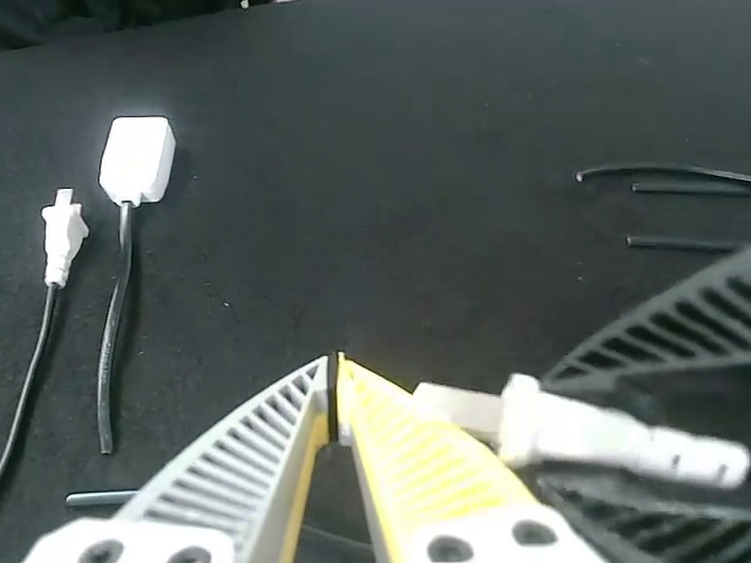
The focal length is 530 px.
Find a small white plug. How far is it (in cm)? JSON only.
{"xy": [66, 231], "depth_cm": 26.5}
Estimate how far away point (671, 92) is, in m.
0.364
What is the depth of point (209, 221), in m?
0.288
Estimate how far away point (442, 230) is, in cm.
28.7
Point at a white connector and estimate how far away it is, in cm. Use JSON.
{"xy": [543, 425], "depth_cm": 9.7}
